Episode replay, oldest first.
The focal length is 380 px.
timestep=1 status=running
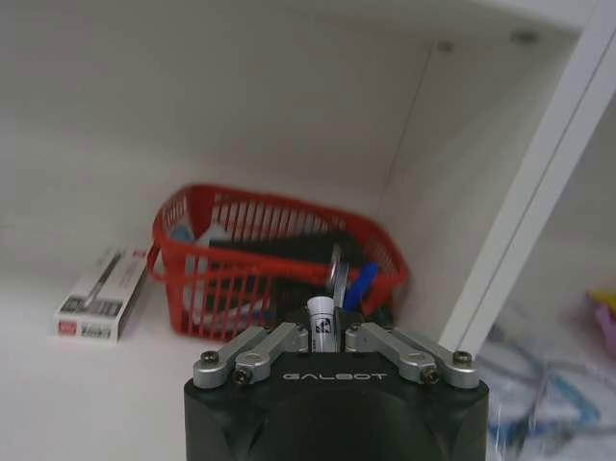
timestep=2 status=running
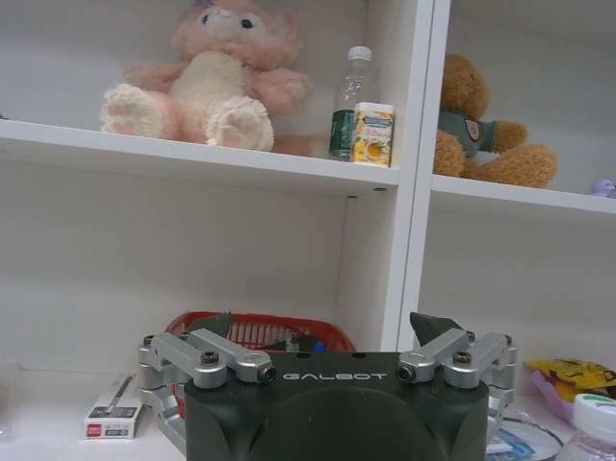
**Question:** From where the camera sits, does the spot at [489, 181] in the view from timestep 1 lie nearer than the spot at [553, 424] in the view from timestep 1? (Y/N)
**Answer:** Y

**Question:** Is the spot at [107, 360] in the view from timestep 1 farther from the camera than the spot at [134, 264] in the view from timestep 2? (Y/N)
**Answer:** N

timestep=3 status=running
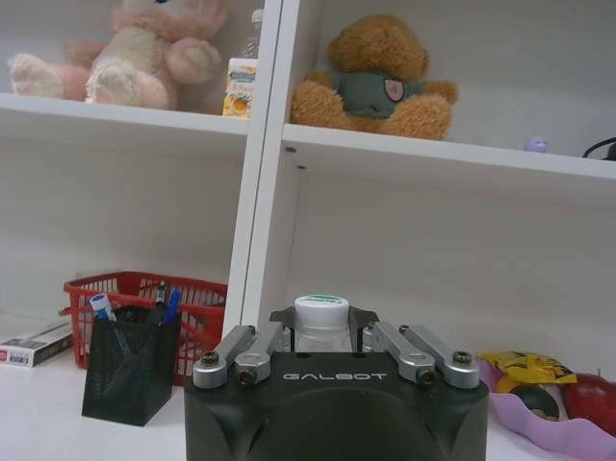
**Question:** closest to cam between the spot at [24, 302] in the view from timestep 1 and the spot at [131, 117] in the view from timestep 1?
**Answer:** the spot at [24, 302] in the view from timestep 1

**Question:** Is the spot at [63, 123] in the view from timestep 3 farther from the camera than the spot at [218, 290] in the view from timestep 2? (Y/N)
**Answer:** N

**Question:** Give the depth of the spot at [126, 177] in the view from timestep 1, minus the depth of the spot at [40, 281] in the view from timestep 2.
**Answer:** -11.8 centimetres

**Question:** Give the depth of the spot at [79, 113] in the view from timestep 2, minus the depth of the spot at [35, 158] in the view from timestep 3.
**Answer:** -9.6 centimetres

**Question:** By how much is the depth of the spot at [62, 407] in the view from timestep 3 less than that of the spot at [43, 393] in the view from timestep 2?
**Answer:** 10.8 centimetres

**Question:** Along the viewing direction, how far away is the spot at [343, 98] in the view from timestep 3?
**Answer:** approx. 54.9 centimetres

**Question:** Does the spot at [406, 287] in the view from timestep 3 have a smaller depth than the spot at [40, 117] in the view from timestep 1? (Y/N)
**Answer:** N

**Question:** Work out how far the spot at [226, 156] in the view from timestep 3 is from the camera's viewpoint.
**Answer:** approx. 58.7 centimetres

